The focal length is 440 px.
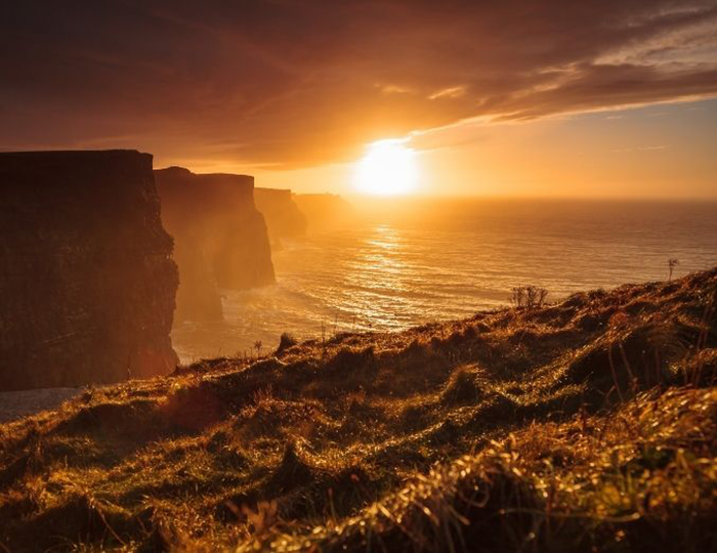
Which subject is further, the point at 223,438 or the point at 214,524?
the point at 223,438

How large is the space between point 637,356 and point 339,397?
747 centimetres

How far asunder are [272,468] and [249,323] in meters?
74.1

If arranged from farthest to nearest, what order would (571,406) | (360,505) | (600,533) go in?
1. (571,406)
2. (360,505)
3. (600,533)

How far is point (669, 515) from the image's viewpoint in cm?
213

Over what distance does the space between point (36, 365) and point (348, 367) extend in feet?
140

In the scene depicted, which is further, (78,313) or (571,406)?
(78,313)

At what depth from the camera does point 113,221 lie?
50344 millimetres

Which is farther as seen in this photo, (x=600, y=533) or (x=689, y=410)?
(x=689, y=410)

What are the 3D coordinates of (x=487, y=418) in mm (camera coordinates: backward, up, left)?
(-8438, -2703, -2449)

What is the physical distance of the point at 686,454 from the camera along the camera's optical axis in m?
2.42

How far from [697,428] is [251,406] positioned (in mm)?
11381

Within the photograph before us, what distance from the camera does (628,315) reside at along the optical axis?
49.9ft

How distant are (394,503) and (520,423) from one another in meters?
6.12

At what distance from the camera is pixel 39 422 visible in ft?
47.3

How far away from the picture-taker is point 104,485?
8.23 m

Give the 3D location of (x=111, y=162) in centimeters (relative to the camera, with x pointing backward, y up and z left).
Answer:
(-5084, 1311, 2840)

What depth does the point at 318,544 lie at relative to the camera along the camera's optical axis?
7.82 ft

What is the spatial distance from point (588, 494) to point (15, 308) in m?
53.5

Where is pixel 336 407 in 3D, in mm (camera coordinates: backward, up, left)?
(-11844, -3493, 589)

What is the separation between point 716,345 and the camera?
8516 millimetres

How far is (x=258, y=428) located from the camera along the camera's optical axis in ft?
35.3

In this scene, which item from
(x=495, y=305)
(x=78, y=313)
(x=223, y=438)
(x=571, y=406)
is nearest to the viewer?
(x=571, y=406)
